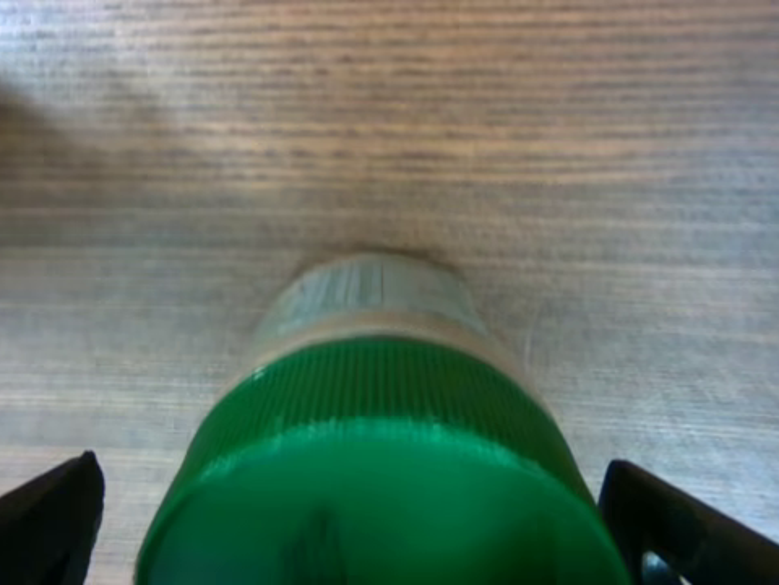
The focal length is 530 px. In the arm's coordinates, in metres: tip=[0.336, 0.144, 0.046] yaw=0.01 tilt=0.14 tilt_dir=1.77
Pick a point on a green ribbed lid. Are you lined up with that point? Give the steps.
Green ribbed lid: pixel (372, 472)
Where the gripper would land: (356, 359)
Gap right in the picture ~ 0.004 m
Gap up in the picture ~ 0.023 m (measured parallel to the ground, though from here the point appears below the landing spot)
Picture right, in the arm's axes = (cos(yaw), sin(yaw)) = (cos(0.01), sin(0.01)) = (1.000, 0.010)
Picture up, in the arm's axes = (-sin(yaw), cos(yaw)) = (-0.010, 1.000)
Move = gap right * picture right + gap up * picture up = 0.004 * (1.000, 0.010) + 0.023 * (-0.010, 1.000) = (0.004, 0.023) m
New position = tip + move = (0.336, 0.144) + (0.004, 0.023) = (0.340, 0.167) m
Length of the move = sqrt(0.004**2 + 0.023**2) = 0.023 m
Lined up (within 0.02 m)? 0.023 >= 0.02, so no
